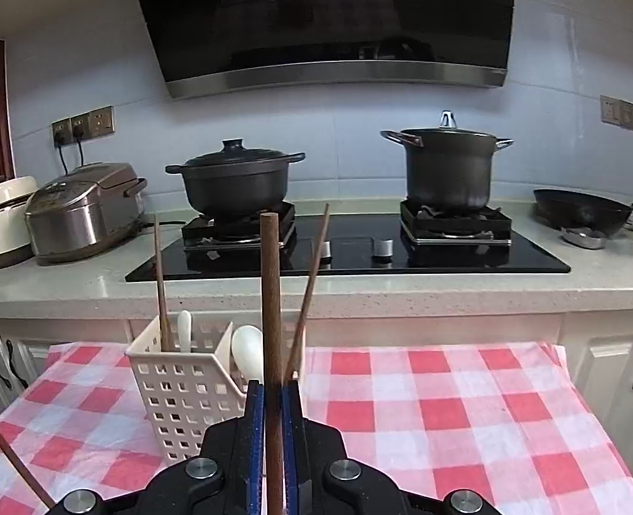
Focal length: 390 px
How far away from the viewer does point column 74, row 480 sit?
300 millimetres.
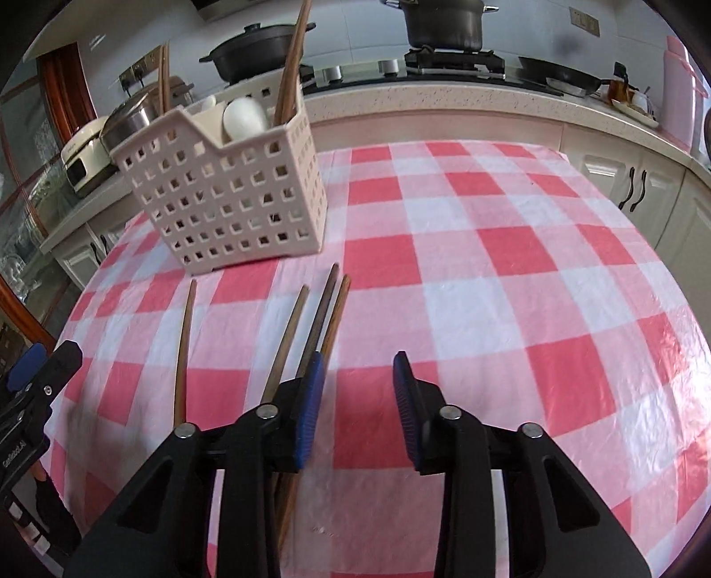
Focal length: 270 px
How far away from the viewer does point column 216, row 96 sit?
171 millimetres.
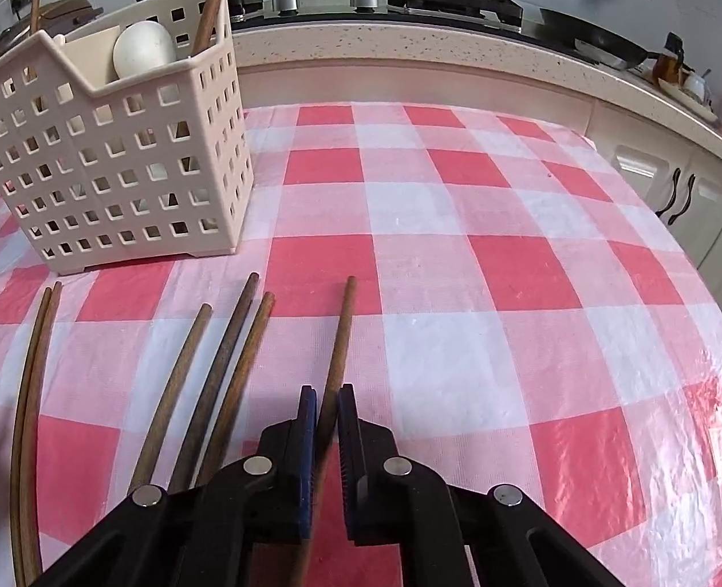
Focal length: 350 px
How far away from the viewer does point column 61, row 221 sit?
143 millimetres.
